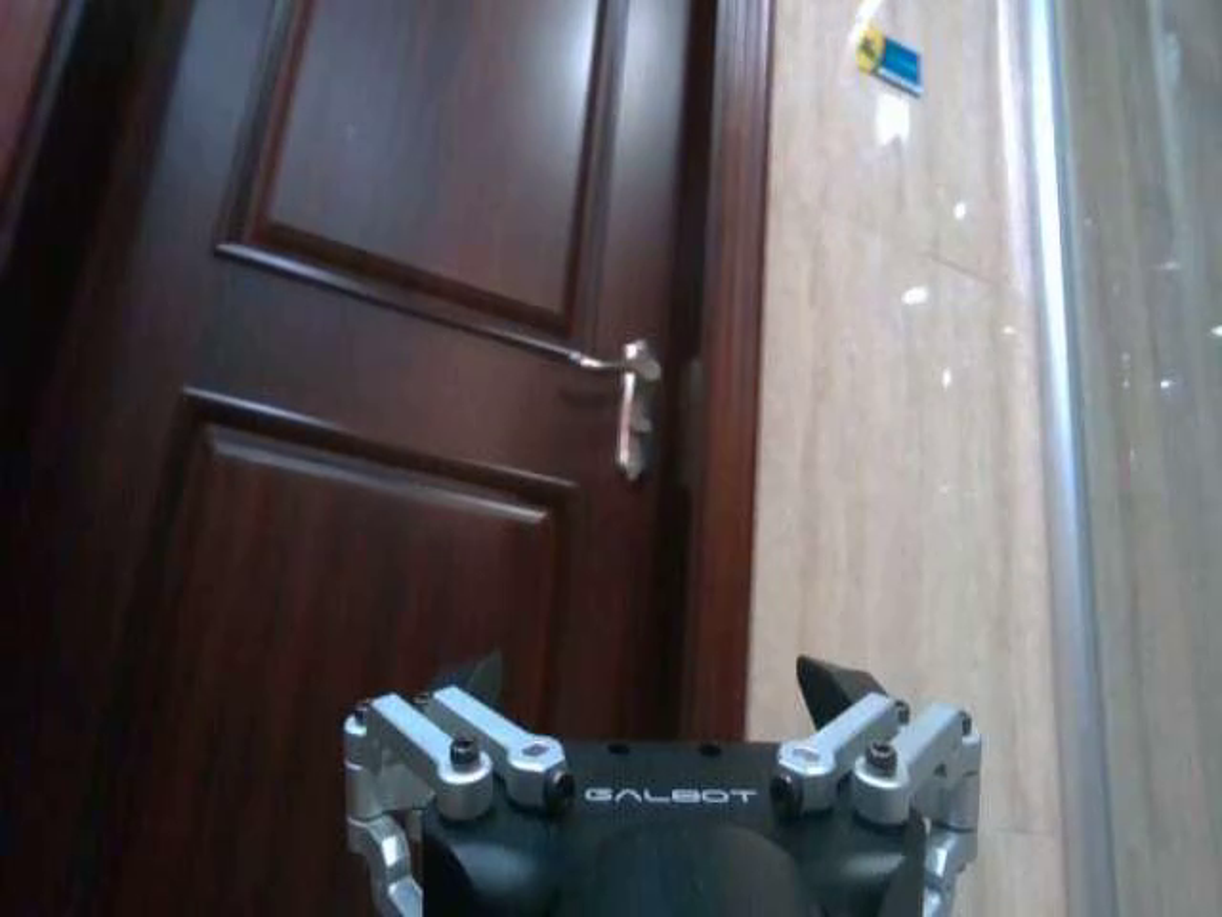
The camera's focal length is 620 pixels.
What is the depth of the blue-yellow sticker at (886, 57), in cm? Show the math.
Real size ≈ 11.6 cm
Opposite edges: (859, 44), (921, 75)
Size in pixels = √((921 - 859)² + (75 - 44)²) = 69 px
Distance from the camera = focal length · real size / size in pixels = 620 · 11.6 / 69 = 104.2 cm
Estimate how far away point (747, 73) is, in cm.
85.3
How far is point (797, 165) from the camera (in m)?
0.875
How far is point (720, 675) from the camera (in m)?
0.687
